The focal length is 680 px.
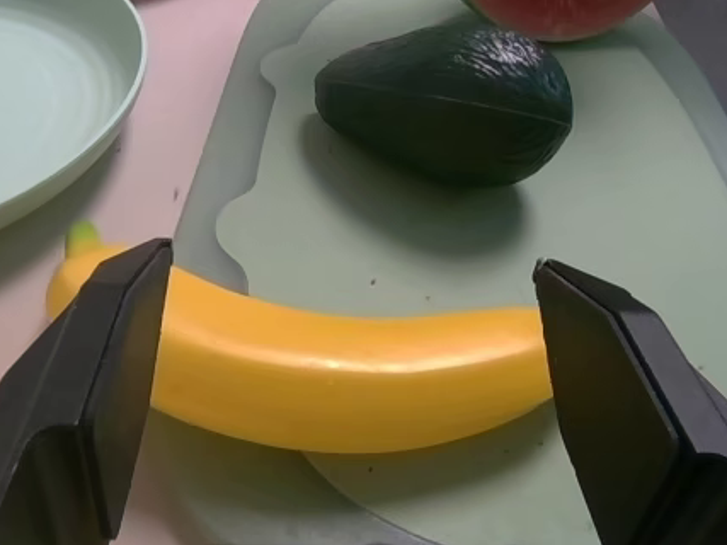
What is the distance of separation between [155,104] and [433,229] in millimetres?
124

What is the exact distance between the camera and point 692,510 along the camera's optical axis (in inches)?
3.44

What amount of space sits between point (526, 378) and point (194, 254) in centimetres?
10.8

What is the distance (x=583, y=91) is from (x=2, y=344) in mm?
256

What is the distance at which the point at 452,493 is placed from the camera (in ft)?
0.568

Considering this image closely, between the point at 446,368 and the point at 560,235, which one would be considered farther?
the point at 560,235

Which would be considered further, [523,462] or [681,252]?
[681,252]

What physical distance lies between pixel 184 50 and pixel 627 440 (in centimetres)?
25.8

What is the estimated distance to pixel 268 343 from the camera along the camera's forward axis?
0.156 metres

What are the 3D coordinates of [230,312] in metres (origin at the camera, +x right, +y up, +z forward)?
(-0.033, -0.010, 0.162)

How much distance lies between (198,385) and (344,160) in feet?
0.415

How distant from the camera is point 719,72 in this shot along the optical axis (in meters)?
1.868

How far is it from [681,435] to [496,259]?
14.7 centimetres

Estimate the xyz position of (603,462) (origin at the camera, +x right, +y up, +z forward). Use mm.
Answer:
(35, -28, 103)

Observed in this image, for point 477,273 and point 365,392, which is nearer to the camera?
point 365,392

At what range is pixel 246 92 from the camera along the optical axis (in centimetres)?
27.5

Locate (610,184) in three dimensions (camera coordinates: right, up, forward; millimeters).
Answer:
(93, 34, 263)

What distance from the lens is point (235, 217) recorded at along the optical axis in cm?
22.6

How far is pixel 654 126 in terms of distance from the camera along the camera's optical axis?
29.2cm

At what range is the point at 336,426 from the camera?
0.510 feet

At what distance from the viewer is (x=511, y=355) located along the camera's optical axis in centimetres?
17.1
